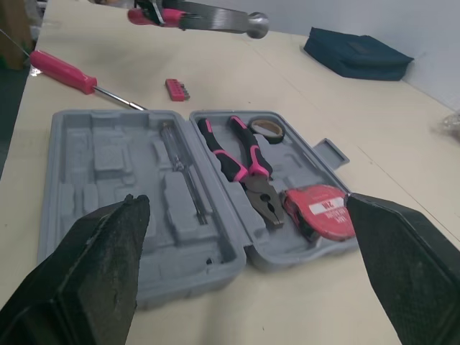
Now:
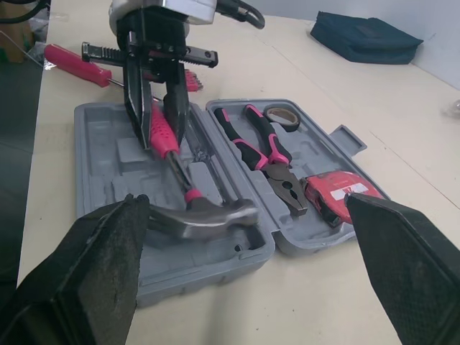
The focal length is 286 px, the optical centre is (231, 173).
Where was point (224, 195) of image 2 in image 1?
[199, 206]
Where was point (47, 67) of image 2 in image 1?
[33, 74]
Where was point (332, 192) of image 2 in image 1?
[310, 206]
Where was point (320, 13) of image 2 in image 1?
[313, 29]
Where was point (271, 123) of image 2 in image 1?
[254, 135]
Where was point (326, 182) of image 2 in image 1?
[305, 195]
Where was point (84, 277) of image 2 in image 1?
on the gripper
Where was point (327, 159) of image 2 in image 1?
[309, 172]
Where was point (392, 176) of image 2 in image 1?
[376, 191]
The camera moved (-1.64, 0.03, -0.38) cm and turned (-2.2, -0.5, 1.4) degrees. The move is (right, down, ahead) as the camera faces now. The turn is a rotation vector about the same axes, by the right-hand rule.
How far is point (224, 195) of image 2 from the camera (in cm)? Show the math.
In image 1: (199, 206)
Lens distortion: small
With the camera's turn undone = (199, 206) rotated by (2.2, 0.5, -1.4) degrees = (202, 196)
Disparity in x = 202 − 224 = -22 px
Pixels from centre = 202 − 231 = -29 px
Depth = (focal length × move right − pixels from centre × move ahead) ÷ disparity = (286 × (-1.64) − (-29) × (-0.38)) ÷ (-22) = (-469.04 − 11.02) ÷ (-22) = -480.06 ÷ (-22) = 21.8 cm
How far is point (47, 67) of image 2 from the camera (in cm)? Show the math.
In image 1: (33, 74)
Lens distortion: small
With the camera's turn undone = (33, 74) rotated by (2.2, 0.5, -1.4) degrees = (31, 67)
Disparity in x = 31 − 47 = -16 px
Pixels from centre = 31 − 231 = -200 px
Depth = (focal length × move right − pixels from centre × move ahead) ÷ disparity = (286 × (-1.64) − (-200) × (-0.38)) ÷ (-16) = (-469.04 − 76) ÷ (-16) = -545.04 ÷ (-16) = 34.1 cm
